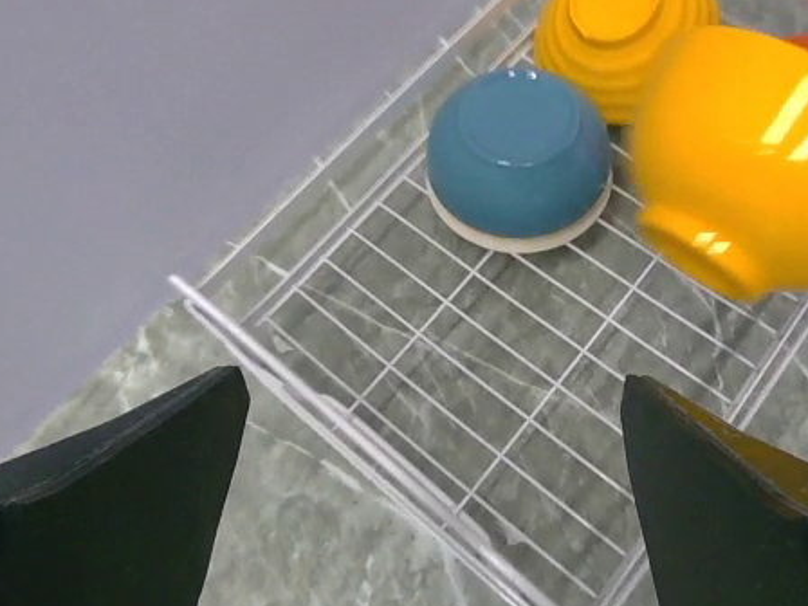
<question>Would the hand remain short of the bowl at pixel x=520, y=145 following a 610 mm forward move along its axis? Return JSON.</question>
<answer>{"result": false}</answer>
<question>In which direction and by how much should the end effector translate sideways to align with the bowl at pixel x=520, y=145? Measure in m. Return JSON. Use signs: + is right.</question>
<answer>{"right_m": 0.038}</answer>
